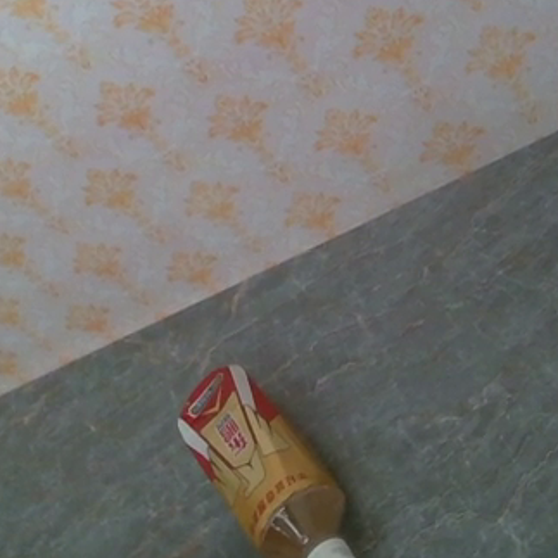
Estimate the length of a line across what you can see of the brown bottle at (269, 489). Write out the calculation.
Real size ≈ 6.3 cm
Edge pixels: (236, 516), (313, 454)
Apparent size = √((313 − 236)² + (516 − 454)²) = 99 px
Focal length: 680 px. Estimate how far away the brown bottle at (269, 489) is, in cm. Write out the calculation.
Depth = focal length × real size ÷ apparent size = 680 × 6.3 ÷ 99 = 43.3 cm
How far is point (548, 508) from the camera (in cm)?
39.3
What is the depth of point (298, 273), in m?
0.650
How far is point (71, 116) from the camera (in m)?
0.571
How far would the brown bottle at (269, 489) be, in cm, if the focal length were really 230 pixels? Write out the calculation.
Depth = focal length × real size ÷ apparent size = 230 × 6.3 ÷ 99 = 14.6 cm
